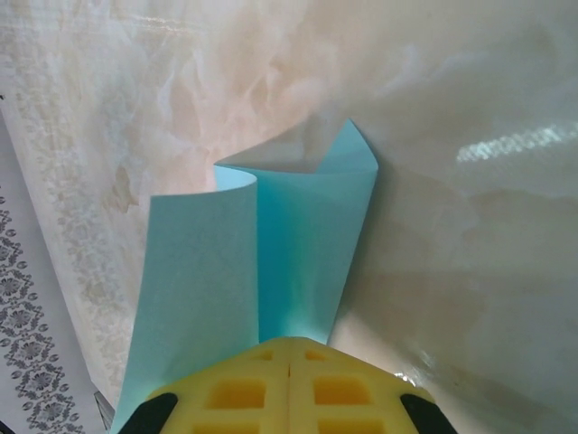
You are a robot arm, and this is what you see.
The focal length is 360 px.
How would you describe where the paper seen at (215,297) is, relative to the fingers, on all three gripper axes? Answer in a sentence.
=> Your fingertips get to the paper seen at (215,297) if you move the hand 17 mm to the left, 24 mm up and 6 mm back.
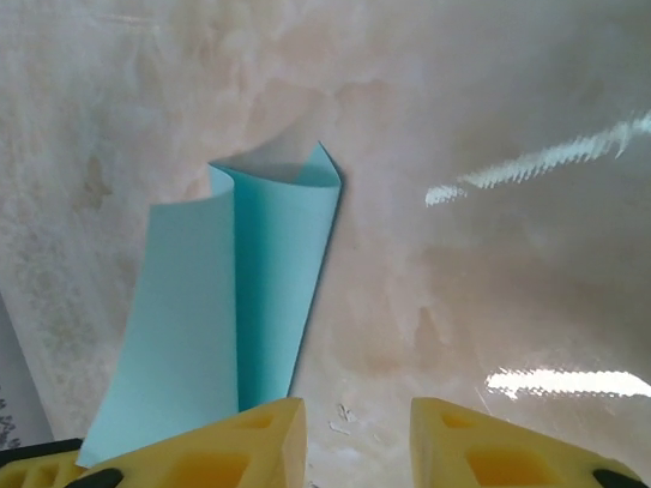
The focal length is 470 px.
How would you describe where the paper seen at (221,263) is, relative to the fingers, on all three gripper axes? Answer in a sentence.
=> Your fingertips get to the paper if you move the hand 43 mm to the left, 2 mm up and 62 mm forward.
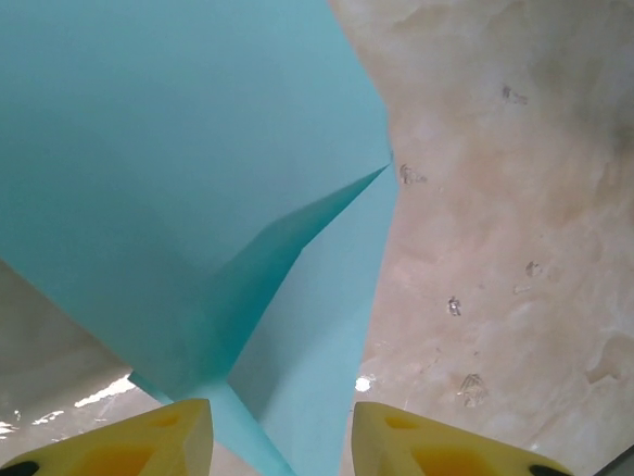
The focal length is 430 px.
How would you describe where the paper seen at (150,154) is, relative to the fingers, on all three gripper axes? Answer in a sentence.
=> Your fingertips get to the paper if you move the hand 31 mm to the left, 51 mm up and 32 mm forward.
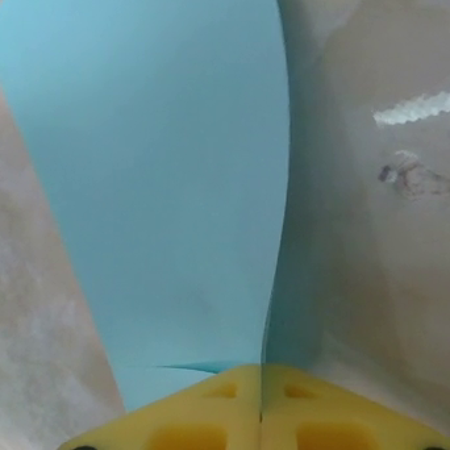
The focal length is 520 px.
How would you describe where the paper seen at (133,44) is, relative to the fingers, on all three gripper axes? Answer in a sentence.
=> Your fingertips get to the paper seen at (133,44) if you move the hand 28 mm to the left, 53 mm up and 48 mm forward.
